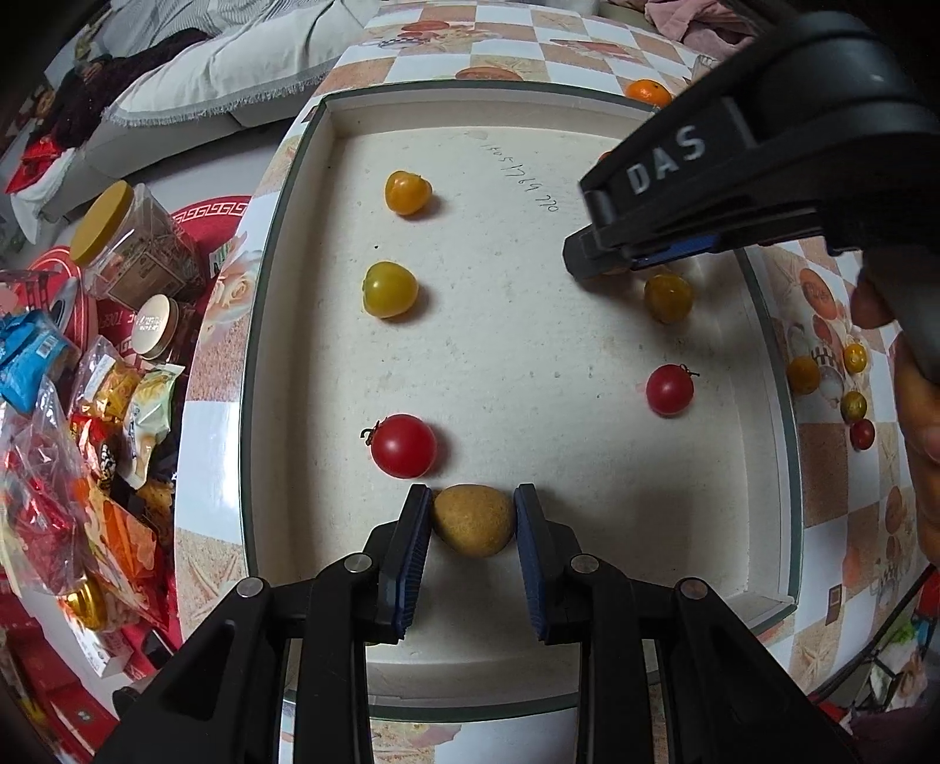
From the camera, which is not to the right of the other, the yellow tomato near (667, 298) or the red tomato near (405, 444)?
the red tomato
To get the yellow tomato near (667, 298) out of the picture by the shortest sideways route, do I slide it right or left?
right
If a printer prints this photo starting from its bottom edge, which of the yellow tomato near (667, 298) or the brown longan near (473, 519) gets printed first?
the brown longan
